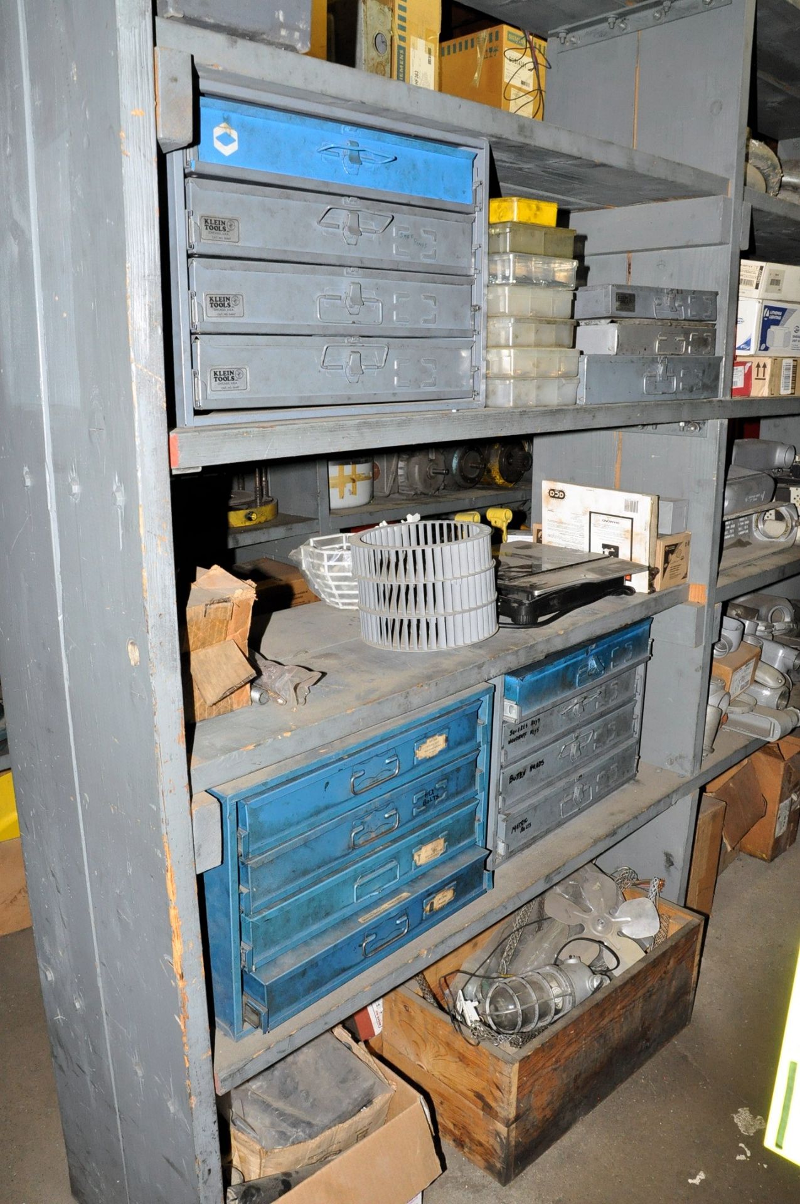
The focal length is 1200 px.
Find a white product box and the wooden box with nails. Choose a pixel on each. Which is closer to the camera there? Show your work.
White product box: at (602, 523), depth ≈ 258.5 cm
Wooden box with nails: at (551, 1063), depth ≈ 232.9 cm
Compare the depths: 232.9 < 258.5
Closer to the camera: wooden box with nails
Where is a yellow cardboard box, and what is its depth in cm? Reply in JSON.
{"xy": [496, 70], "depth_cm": 226.4}
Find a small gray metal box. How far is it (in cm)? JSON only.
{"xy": [323, 227], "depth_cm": 176.0}
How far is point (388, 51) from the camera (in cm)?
193.8
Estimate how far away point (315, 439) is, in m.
1.74
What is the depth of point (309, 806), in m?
1.88
